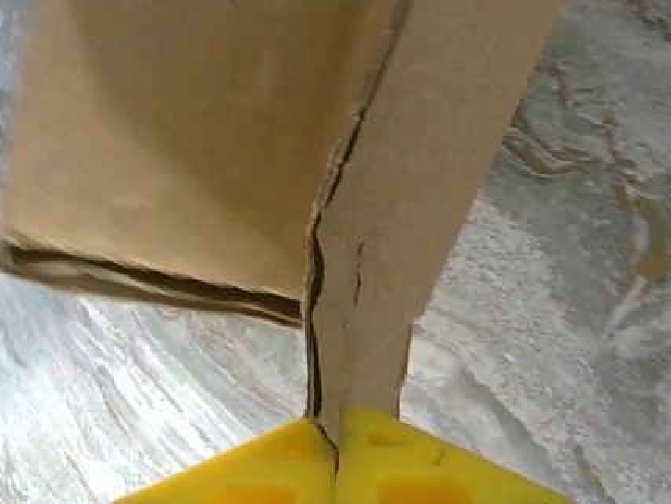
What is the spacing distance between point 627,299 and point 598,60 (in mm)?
69

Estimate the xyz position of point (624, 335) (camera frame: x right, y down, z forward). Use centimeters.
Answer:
(8.4, 2.4, 17.9)

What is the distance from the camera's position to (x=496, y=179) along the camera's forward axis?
19.4 cm

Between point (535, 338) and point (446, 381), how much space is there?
0.04m

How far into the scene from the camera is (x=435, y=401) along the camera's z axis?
0.22 meters

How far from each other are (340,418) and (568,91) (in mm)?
133

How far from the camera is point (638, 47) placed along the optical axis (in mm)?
166

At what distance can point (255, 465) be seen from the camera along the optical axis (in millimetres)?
76

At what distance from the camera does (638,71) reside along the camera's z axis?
16.6cm

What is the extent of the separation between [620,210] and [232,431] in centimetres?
18.7

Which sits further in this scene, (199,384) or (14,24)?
(14,24)

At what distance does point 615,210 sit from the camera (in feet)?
0.58

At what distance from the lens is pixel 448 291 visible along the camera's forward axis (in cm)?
20.9

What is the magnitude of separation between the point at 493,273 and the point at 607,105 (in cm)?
6.1

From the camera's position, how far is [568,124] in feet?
0.59

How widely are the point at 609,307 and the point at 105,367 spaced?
0.25 metres

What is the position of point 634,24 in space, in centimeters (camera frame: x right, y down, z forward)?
(8.3, -6.3, 16.5)

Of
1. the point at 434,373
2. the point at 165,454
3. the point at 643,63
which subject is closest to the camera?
the point at 643,63

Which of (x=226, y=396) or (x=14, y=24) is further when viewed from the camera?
(x=14, y=24)

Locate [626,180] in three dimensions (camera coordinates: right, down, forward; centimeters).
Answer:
(8.3, -2.0, 17.3)

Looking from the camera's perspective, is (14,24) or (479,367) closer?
(479,367)

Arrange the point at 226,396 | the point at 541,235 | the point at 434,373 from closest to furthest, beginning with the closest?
the point at 541,235 < the point at 434,373 < the point at 226,396

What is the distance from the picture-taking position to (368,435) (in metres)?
0.08
